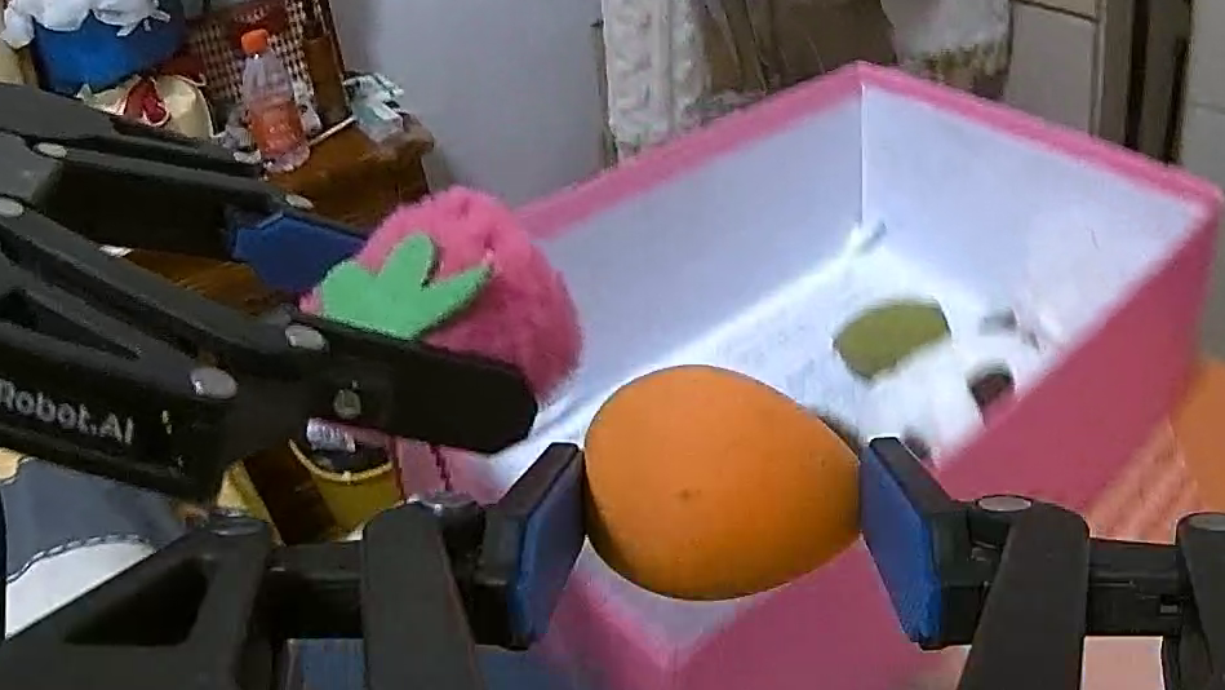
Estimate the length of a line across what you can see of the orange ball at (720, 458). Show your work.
Physical size ≈ 3.4 cm
Endpoints: (720, 370), (720, 598)
Size in the image = 598 - 370 = 228 px
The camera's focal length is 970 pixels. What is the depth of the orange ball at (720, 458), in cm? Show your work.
Distance = focal length × physical size / size in the image = 970 × 3.4 / 228 = 14.5 cm
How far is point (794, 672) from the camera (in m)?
0.24
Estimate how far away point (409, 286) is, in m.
0.18
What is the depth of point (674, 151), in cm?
42.3
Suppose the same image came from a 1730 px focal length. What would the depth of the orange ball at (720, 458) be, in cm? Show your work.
Distance = focal length × physical size / size in the image = 1730 × 3.4 / 228 = 25.8 cm
